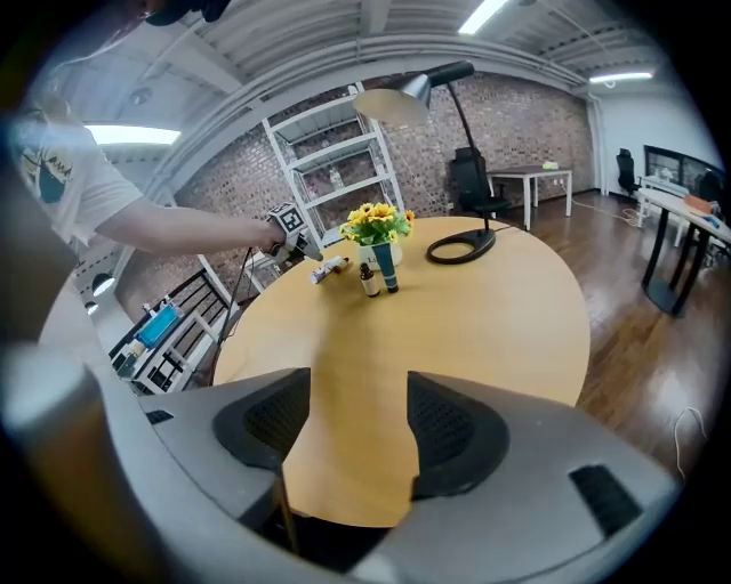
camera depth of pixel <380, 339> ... 0.28 meters
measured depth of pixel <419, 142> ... 1.84 meters
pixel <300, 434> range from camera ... 0.18 meters
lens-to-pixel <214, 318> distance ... 2.59 meters
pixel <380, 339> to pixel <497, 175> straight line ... 2.83 meters
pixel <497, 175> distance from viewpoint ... 1.75 meters
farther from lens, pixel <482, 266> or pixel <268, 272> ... pixel <268, 272>
